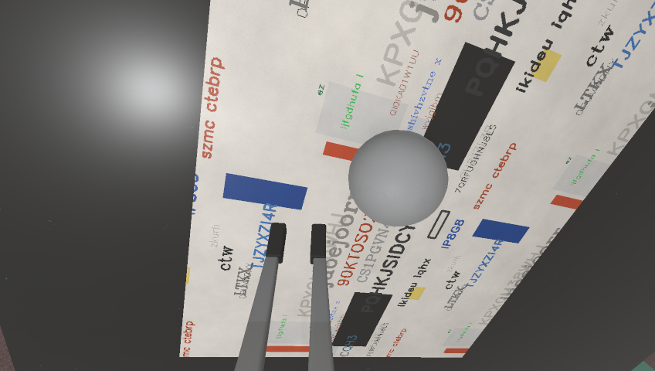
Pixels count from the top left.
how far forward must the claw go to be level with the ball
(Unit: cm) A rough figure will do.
4cm

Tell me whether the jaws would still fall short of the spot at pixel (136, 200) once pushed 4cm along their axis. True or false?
true

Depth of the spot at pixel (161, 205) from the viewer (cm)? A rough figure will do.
20cm

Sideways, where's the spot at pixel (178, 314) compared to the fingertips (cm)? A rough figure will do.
left: 13cm

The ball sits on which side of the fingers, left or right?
right

